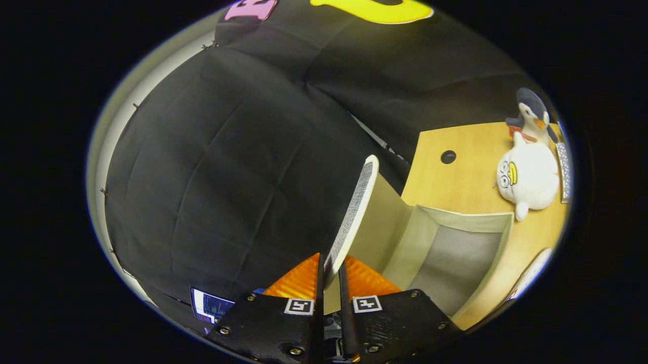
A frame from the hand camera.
Find the distance between the wooden table at column 455, row 182 and the camera. I need it in centimetres. 39.7
Estimate how far point column 243, row 112 lies from the wooden table at column 455, row 182 in the physical scene. I need it in centimetres. 98.6
Please report the distance between the lens and point column 332, row 92. I need it in centimetres. 72.4
Please report the distance between the lens and point column 262, row 253. I need it in centimetres. 76.8
I'd like the distance from the camera to point column 243, row 112. I need it in centimetres. 70.0
Range to point column 256, row 199 (centimetres)? 76.5
What's the depth of point column 300, row 103 in this frame (centimetres)? 75.7
need distance point column 262, row 253 to point column 256, row 199
I need it in centimetres. 32.6
